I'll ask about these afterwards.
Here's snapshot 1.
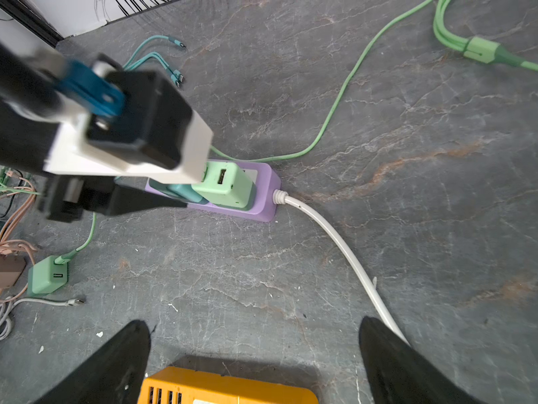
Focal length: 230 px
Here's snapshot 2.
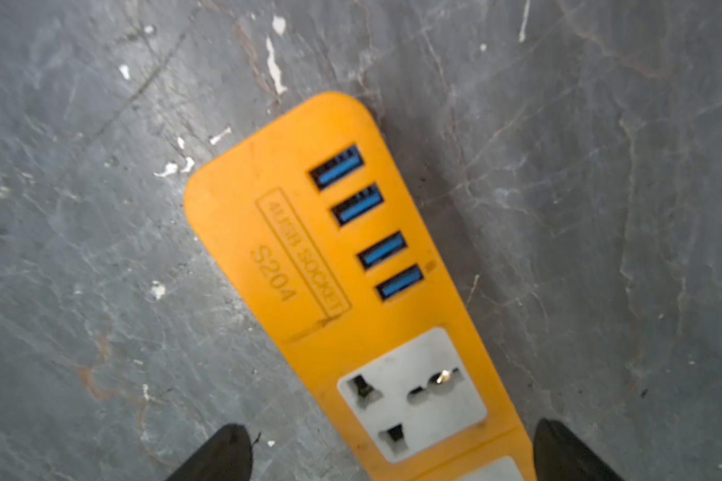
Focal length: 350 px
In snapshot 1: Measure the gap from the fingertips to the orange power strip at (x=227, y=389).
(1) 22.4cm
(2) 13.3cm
2
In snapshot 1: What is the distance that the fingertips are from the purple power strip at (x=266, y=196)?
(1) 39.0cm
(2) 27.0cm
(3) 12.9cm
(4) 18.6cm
3
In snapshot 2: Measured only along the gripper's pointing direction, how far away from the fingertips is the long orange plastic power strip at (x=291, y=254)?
1.3cm
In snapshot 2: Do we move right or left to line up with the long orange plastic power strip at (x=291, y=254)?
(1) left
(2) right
1
